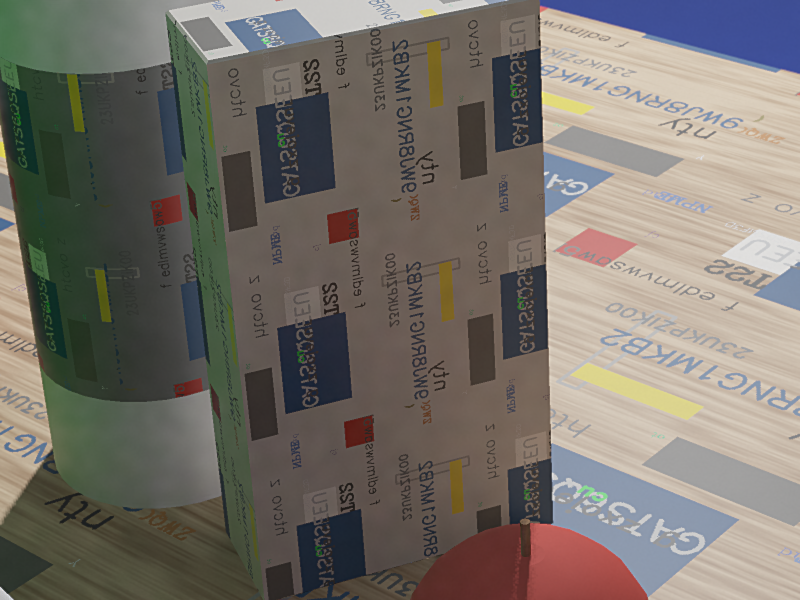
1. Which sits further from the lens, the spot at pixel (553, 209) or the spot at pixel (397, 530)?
spot at pixel (553, 209)
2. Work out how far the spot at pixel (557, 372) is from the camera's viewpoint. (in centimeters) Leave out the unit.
75.2
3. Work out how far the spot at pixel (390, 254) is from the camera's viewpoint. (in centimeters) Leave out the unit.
60.8
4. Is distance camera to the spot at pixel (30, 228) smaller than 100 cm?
Yes.
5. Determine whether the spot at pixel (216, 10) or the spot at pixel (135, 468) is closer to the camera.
spot at pixel (216, 10)
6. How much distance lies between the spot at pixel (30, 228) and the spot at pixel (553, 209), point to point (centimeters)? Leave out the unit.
26.1
